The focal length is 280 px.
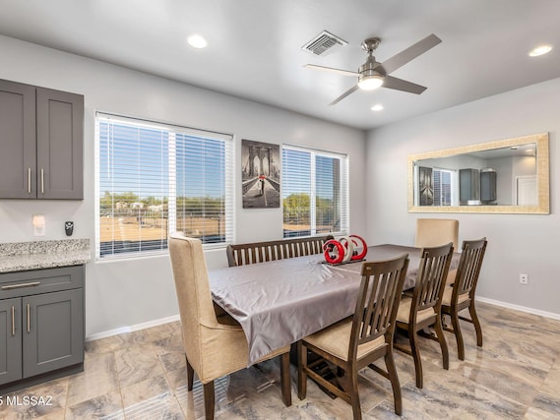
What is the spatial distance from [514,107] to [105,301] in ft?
16.9

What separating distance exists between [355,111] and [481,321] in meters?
3.12

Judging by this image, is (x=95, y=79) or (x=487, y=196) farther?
(x=487, y=196)

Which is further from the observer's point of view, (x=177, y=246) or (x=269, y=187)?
(x=269, y=187)

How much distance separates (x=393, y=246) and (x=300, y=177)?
5.58 ft

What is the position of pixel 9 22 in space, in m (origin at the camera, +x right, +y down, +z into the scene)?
(-2.09, -1.45, 2.17)

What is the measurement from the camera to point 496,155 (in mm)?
3590

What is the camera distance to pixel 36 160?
2.29 m

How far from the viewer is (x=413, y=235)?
4.50 meters

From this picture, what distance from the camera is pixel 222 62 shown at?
2.74m

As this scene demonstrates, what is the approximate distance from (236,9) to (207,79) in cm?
120

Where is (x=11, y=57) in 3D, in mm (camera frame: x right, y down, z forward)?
(-2272, -1291, 2379)

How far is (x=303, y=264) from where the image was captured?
2.60 meters

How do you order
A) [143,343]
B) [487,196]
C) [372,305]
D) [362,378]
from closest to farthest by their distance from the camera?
[372,305], [362,378], [143,343], [487,196]

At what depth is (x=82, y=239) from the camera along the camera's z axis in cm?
264

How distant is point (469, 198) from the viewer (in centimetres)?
385

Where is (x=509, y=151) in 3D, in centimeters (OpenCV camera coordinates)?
(287, -73, 349)

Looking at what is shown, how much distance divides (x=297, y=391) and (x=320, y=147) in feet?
11.7

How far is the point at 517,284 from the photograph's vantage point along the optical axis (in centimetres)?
345

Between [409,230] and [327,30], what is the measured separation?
11.1 ft

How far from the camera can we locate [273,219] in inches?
157

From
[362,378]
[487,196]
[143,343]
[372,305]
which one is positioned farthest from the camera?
[487,196]

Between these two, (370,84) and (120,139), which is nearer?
(370,84)
